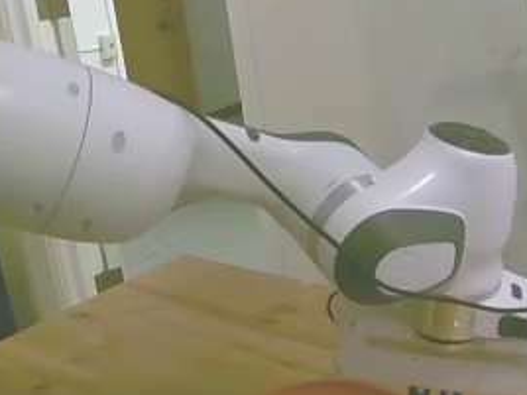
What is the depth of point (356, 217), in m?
0.574
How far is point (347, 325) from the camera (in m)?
0.704
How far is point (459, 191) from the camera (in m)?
0.594
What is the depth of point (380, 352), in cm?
71.0
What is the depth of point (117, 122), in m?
0.451
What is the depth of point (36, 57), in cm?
45.2
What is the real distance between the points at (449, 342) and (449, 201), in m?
0.152
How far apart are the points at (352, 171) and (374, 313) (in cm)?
15.0
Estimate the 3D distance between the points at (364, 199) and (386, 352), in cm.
19.4
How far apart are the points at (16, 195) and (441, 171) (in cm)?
31.1
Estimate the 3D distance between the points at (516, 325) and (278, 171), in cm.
23.9
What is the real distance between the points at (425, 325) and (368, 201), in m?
0.148
